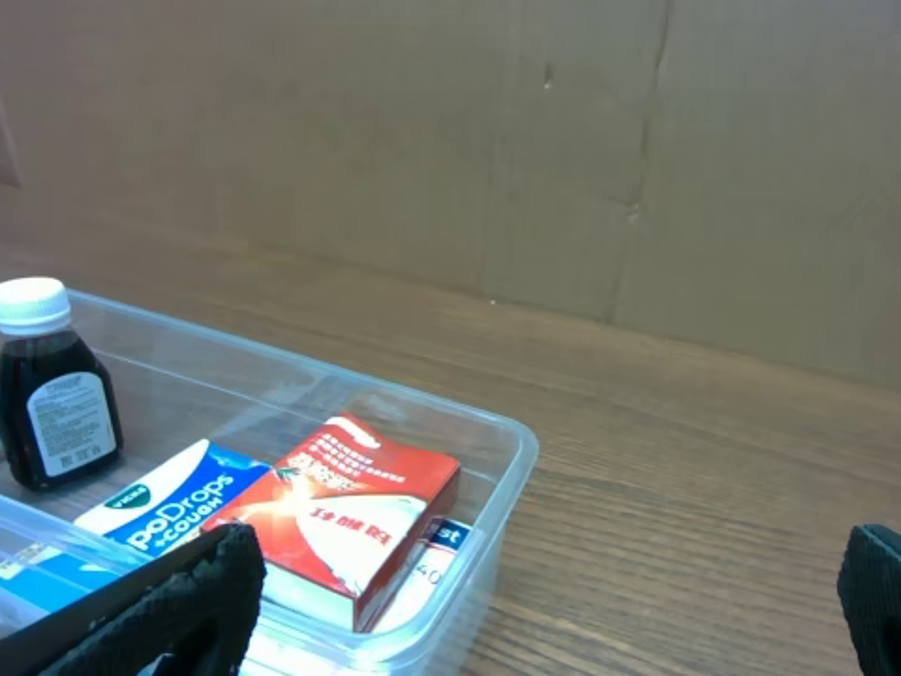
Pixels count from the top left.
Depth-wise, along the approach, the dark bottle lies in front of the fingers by 20.2 centimetres.
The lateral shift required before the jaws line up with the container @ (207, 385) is 18.8 centimetres left.
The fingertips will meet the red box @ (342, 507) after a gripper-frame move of 8.4 centimetres left, 9.9 centimetres down and 12.8 centimetres forward.
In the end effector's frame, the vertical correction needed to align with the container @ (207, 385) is 9.4 centimetres down.
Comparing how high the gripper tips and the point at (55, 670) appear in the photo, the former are higher.
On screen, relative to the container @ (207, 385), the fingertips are lower.
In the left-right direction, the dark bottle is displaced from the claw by 25.9 centimetres left.
